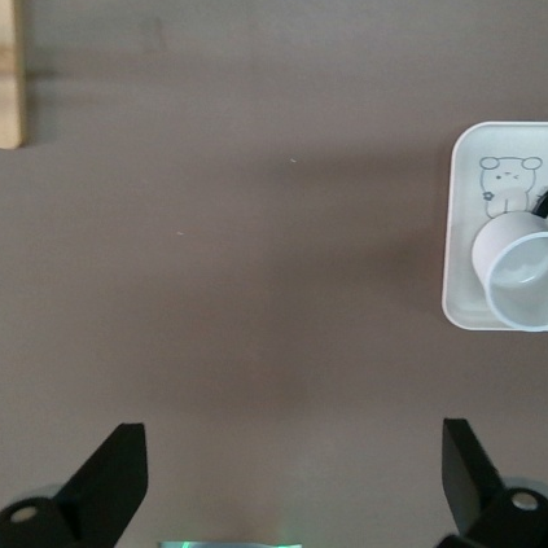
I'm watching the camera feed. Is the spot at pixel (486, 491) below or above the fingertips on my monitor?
Below
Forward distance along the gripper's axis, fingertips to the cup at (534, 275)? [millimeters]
Around 362 millimeters
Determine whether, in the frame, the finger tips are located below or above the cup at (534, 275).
Below
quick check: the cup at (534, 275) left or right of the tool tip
Right
